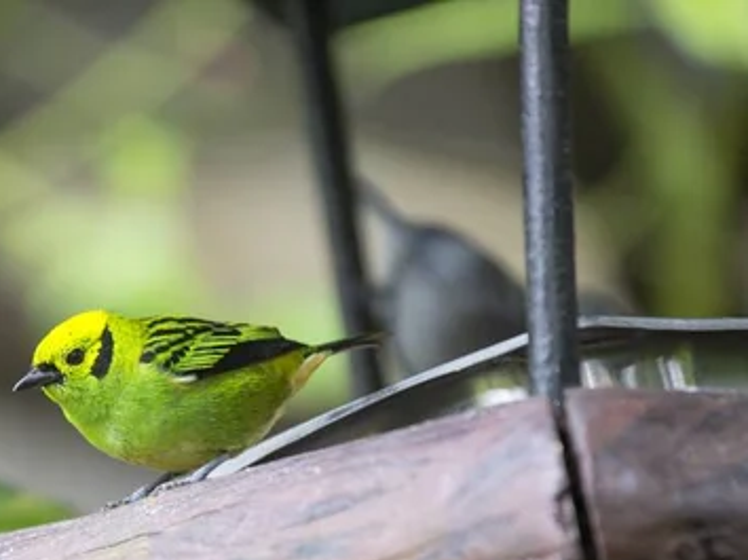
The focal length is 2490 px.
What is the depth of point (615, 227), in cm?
137.9
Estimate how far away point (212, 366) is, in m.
0.841
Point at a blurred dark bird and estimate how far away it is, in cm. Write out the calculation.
Pixel: (446, 290)
Edges: (383, 263), (630, 311)
Size in pixels = √((630 - 383)² + (311 - 263)²) = 252 px
Actual size ≈ 10.0 cm
Depth = focal length × actual size / size in pixels = 2490 × 10.0 / 252 = 98.8 cm
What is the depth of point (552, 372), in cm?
59.3
